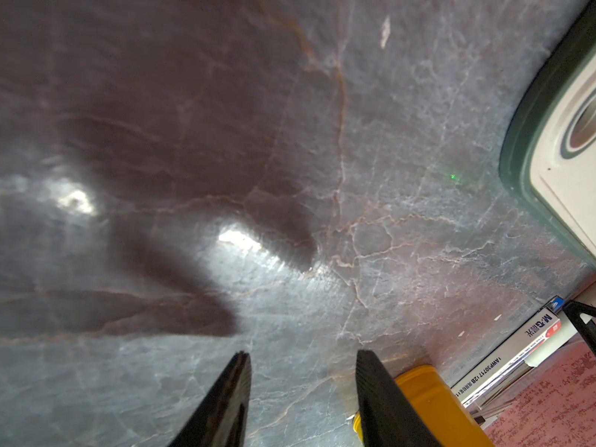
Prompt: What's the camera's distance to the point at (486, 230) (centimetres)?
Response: About 13.8 centimetres

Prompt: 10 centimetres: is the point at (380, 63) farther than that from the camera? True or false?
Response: False

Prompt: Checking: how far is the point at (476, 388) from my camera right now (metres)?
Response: About 0.285 metres

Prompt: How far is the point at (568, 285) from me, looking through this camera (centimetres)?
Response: About 26.6 centimetres

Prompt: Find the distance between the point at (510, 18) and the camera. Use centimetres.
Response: About 7.5 centimetres

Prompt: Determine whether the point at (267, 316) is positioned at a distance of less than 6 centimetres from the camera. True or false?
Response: False

